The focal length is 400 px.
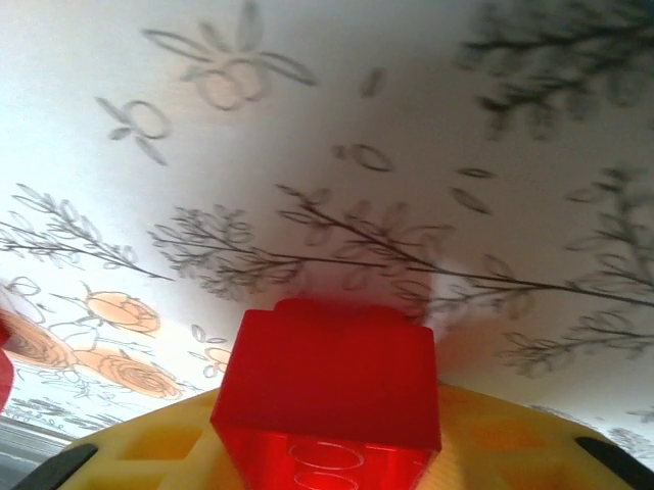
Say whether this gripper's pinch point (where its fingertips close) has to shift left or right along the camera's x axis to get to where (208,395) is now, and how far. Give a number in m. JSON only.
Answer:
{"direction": "left", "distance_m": 0.026}

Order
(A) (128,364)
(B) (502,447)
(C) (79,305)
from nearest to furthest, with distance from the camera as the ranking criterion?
(B) (502,447), (C) (79,305), (A) (128,364)

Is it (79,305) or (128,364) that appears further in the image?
(128,364)

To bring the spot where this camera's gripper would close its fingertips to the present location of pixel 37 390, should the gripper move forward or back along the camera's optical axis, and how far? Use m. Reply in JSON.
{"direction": "forward", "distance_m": 0.063}

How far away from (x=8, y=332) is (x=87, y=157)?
0.302ft

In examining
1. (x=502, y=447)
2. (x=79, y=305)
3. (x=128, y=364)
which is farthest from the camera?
(x=128, y=364)

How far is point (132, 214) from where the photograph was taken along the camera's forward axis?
68 millimetres

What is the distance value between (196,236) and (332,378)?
0.033 metres

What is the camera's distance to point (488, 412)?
72 mm

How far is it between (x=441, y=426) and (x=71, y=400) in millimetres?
154

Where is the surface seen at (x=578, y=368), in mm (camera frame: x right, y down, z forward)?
(46, 23, 73)

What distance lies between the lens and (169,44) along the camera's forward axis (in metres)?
0.045

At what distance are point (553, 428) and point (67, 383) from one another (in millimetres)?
153

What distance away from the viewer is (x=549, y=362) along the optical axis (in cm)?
7.4

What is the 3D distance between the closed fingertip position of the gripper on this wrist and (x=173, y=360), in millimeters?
47

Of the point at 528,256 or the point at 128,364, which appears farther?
the point at 128,364

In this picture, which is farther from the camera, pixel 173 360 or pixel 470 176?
pixel 173 360

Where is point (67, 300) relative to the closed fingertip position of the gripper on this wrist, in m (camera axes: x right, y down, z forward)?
(-0.065, -0.022, 0.003)

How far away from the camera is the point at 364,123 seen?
4.7 cm

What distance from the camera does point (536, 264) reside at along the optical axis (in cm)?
5.7

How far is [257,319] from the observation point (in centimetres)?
7.1

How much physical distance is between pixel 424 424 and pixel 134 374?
0.098m

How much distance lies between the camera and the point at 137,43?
4.6 cm

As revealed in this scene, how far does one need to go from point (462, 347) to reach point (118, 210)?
67 millimetres

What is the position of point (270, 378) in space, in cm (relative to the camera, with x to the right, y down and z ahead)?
(-0.9, 2.1, 6.3)

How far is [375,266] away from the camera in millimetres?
65

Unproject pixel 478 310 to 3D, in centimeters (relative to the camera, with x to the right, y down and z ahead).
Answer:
(2.5, 1.1, 6.7)
